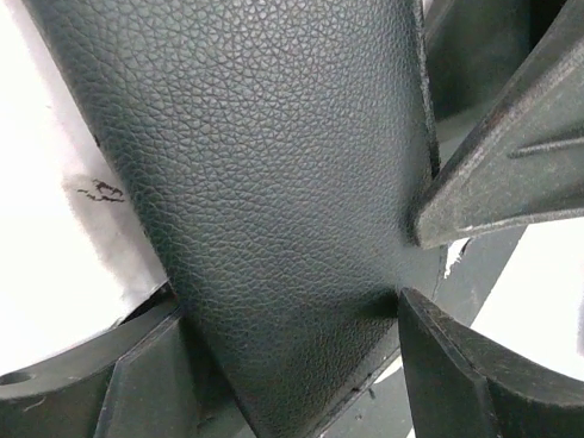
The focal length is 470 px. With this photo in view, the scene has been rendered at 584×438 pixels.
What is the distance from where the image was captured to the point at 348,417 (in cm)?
18.4

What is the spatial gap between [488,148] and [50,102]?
0.344ft

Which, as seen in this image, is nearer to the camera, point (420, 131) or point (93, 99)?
point (93, 99)

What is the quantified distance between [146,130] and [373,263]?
0.073 meters

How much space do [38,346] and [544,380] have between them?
101 millimetres

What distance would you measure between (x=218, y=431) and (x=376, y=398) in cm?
8.0

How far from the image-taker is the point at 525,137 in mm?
122

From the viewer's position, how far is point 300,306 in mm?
123

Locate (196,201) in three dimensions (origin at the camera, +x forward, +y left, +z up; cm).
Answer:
(9.8, 2.0, 0.3)

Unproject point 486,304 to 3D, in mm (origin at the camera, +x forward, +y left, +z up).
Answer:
(270, -117, -51)

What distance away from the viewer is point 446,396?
0.089 m

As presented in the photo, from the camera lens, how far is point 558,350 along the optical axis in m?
0.407

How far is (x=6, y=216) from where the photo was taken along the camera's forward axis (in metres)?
0.096

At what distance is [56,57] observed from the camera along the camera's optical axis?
0.276ft

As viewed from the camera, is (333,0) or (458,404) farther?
(333,0)

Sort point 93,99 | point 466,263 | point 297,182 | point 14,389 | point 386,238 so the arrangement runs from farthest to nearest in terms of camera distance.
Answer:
1. point 466,263
2. point 386,238
3. point 297,182
4. point 93,99
5. point 14,389

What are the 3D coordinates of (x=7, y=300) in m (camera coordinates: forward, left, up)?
(0.098, 0.058, -0.017)

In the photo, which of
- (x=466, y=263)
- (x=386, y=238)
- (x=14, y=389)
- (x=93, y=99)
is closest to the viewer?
(x=14, y=389)

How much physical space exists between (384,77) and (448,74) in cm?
6.8

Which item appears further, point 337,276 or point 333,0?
point 337,276

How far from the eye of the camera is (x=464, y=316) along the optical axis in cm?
25.0

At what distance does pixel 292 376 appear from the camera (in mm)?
129
